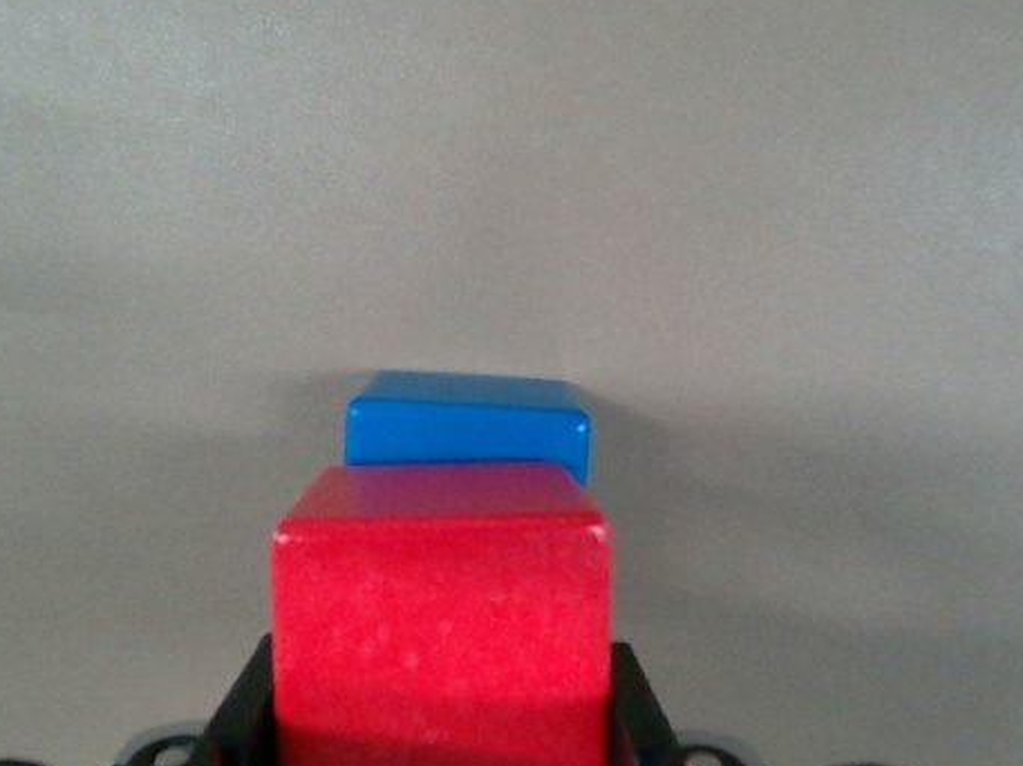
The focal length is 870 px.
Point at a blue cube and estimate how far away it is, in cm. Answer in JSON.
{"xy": [415, 417], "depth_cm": 17.7}
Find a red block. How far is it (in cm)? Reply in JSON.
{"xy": [442, 590], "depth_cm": 13.3}
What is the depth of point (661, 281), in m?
0.219
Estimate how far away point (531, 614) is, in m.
0.134
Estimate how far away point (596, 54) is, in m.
0.212
